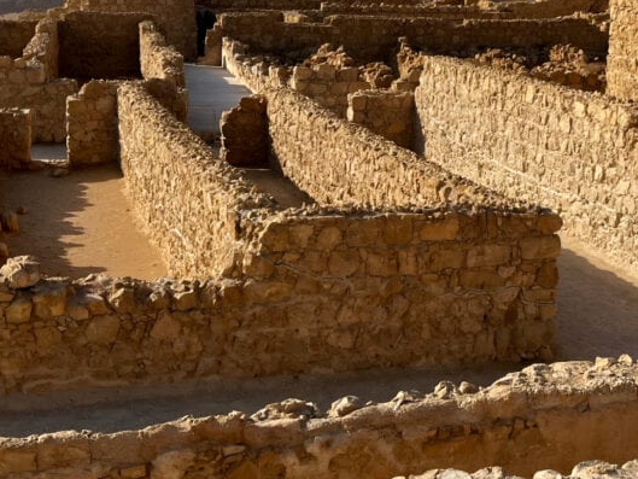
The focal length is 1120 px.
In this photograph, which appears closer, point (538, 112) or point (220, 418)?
point (220, 418)

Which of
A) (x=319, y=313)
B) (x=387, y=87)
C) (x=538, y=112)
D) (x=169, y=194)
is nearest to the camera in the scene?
(x=319, y=313)

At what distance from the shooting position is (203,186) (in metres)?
8.84

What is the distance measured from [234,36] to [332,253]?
675 inches

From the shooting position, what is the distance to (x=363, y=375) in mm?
7383

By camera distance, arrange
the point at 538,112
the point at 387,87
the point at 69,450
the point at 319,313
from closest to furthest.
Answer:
the point at 69,450
the point at 319,313
the point at 538,112
the point at 387,87

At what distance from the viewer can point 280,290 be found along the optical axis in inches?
279

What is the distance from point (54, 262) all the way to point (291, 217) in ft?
14.2

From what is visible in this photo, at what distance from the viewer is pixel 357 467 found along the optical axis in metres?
5.16

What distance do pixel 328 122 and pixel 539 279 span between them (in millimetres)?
4770

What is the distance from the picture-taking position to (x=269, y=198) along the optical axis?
8.05 metres

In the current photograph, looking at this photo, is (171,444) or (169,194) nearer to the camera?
(171,444)

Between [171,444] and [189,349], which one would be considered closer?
[171,444]

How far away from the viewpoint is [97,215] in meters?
13.1

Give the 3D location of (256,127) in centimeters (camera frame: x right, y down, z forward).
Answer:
(-86, -155, 1543)

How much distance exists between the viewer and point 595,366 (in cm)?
601

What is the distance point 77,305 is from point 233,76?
632 inches

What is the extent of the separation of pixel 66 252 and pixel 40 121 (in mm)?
6852

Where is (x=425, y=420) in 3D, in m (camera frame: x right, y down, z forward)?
(0.50, 0.85, 5.32)

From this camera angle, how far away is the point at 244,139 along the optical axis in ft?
50.7

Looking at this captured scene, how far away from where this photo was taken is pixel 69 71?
24483mm

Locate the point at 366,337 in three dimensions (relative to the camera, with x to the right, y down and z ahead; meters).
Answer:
(0.31, 0.64, 7.38)

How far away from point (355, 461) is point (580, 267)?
22.2ft
